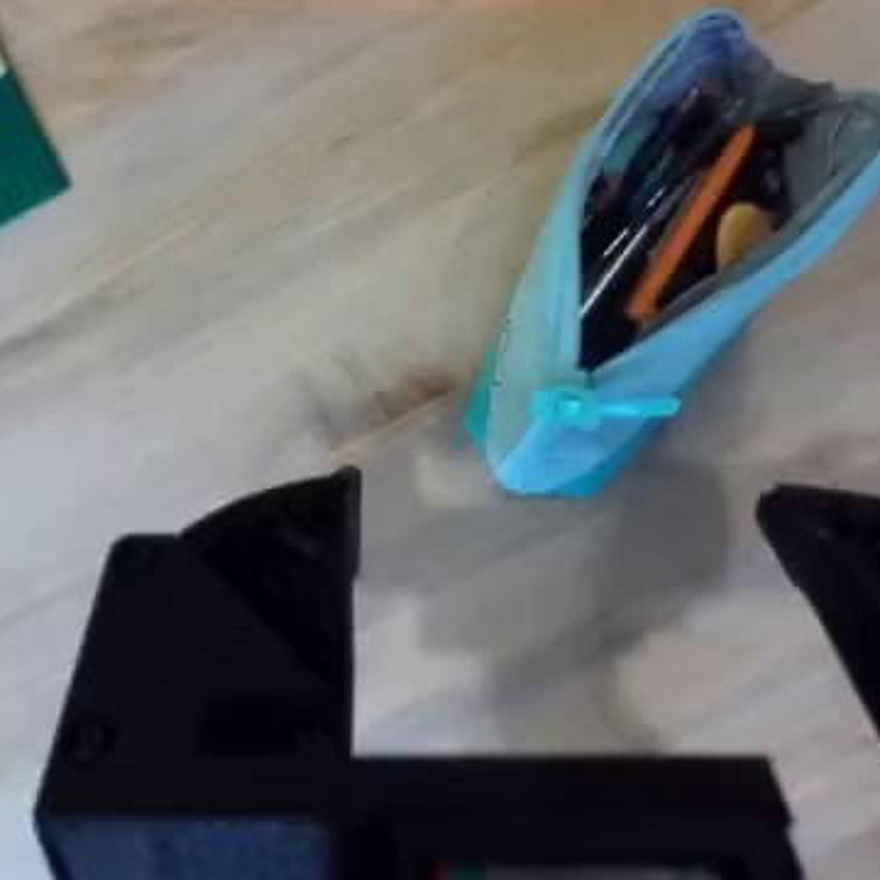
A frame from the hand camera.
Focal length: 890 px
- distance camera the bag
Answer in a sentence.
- Its depth is about 37.4 cm.
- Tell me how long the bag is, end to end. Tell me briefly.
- Around 23.1 cm, longest side.
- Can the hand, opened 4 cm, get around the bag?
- no
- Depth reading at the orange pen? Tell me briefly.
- 43.2 cm from the camera.
